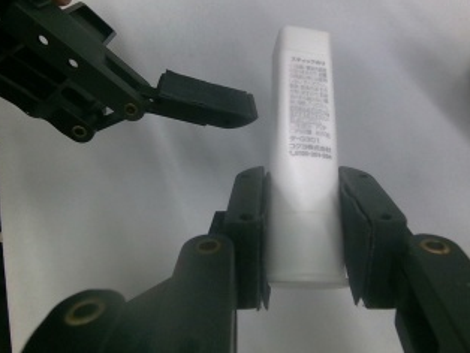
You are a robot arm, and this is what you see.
The real-world width of the white stick-shaped tube is close to 0.6 in.
